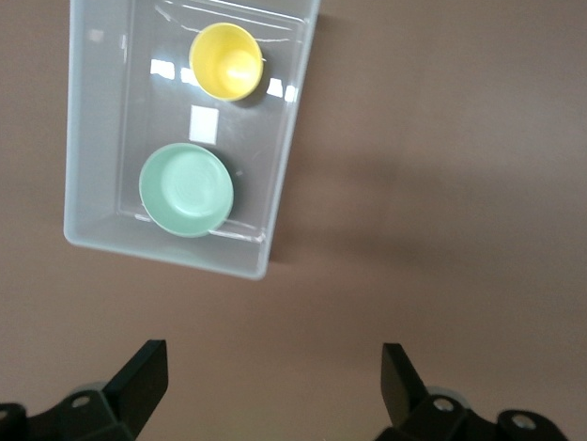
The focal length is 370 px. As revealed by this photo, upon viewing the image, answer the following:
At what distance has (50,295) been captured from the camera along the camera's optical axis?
55.7 cm

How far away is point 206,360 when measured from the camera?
0.582m

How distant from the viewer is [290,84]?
1.550 ft

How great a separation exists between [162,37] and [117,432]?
486mm

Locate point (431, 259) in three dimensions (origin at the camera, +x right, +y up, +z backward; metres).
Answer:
(0.203, -0.057, -0.530)

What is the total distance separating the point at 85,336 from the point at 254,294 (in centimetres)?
28.0

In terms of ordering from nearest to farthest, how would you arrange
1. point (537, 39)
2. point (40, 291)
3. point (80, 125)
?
point (80, 125)
point (537, 39)
point (40, 291)

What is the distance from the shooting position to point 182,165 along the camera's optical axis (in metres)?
0.499

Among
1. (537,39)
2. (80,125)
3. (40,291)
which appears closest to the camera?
(80,125)

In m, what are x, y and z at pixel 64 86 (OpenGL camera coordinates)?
(-0.299, 0.175, -0.478)

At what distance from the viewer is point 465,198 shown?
19.91 inches

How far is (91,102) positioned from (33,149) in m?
0.149

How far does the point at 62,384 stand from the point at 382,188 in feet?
1.977

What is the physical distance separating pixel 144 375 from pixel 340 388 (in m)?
0.530

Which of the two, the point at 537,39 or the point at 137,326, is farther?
the point at 137,326

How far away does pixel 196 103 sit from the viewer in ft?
1.581

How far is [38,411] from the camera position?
2.011 ft

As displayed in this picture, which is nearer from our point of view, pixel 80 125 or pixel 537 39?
pixel 80 125

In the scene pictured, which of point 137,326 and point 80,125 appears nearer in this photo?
point 80,125

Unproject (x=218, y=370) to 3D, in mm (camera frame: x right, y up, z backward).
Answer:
(-122, -244, -587)

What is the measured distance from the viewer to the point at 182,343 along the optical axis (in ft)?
1.886

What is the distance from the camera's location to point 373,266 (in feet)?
1.755

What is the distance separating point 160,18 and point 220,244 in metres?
0.295
